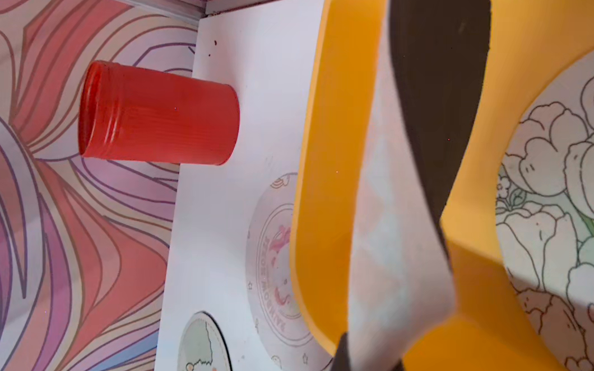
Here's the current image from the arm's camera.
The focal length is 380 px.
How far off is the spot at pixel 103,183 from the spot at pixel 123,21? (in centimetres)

~24.3 cm

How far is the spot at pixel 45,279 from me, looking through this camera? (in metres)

~0.670 m

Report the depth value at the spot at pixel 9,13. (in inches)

~22.5 in

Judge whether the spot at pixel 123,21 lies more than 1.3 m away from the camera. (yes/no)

No

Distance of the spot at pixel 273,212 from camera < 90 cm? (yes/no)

Yes

